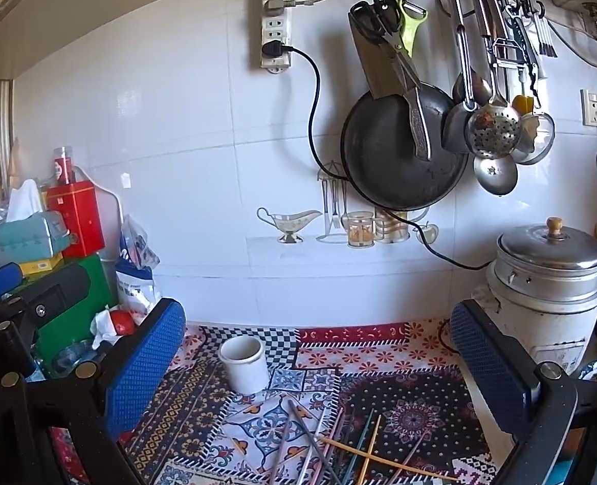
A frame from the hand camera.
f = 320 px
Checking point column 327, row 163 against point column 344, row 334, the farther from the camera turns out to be point column 344, row 334.
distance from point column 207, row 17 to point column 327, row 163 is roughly 42.0 centimetres
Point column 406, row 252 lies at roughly 63.0 centimetres from the camera.
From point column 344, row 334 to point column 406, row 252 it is 23.6 centimetres.
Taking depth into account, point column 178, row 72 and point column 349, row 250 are 53.8 centimetres apart.
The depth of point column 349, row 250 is 64.9 centimetres.
